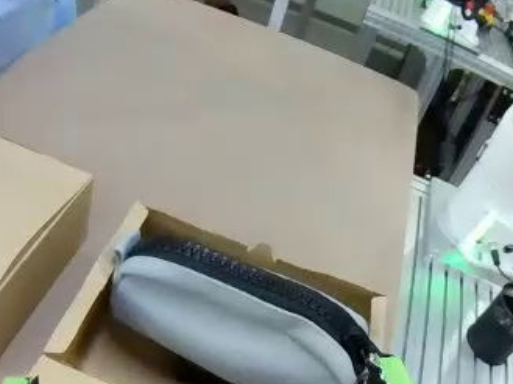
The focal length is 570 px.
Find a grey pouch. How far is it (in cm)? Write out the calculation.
Position in the image: (275, 337)
Edge pixels: (211, 372), (263, 268)
Size in the image = √((263 − 211)² + (372 − 268)²) = 116 px
Physical size ≈ 9.5 cm
Depth = focal length × physical size ÷ size in the image = 570 × 9.5 ÷ 116 = 46.7 cm
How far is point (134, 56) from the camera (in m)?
0.871
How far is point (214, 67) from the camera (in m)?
0.912
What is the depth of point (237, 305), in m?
0.438
